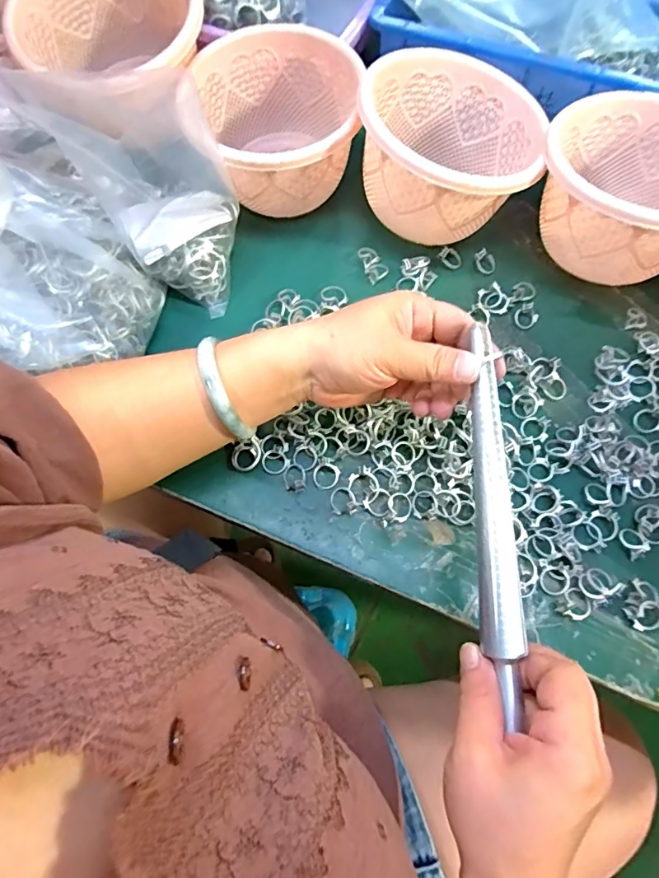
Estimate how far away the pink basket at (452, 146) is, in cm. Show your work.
Edge pixels: (445, 49), (445, 245)
Actual size ~ 15.9 cm
Size in pixels = 245 - 49 = 196 px
Focal length ~ 480 px
Distance from the camera = focal length * actual size / size in pixels = 480 * 15.9 / 196 = 38.9 cm
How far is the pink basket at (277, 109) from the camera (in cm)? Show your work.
Edge pixels: (277, 24), (277, 219)
Actual size ~ 16.7 cm
Size in pixels = 219 - 24 = 195 px
Distance from the camera = focal length * actual size / size in pixels = 480 * 16.7 / 195 = 41.1 cm
